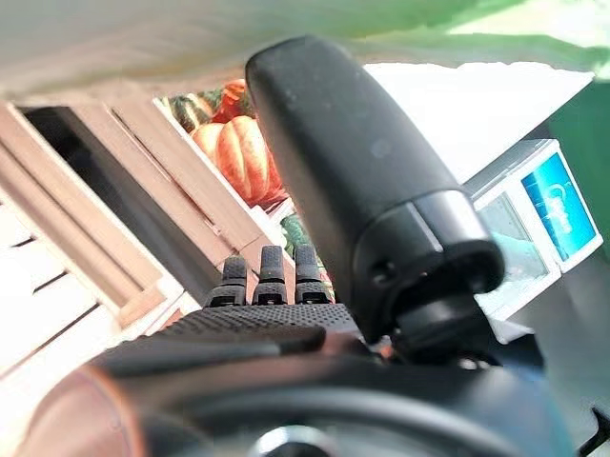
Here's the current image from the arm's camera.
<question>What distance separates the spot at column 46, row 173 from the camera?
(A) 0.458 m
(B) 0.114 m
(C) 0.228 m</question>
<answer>(A)</answer>
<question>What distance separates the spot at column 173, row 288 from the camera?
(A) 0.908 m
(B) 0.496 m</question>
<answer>(B)</answer>
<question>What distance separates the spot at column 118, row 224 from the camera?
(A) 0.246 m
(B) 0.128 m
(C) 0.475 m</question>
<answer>(C)</answer>
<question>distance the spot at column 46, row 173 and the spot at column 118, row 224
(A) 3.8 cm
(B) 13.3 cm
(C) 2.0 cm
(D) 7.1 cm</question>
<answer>(B)</answer>
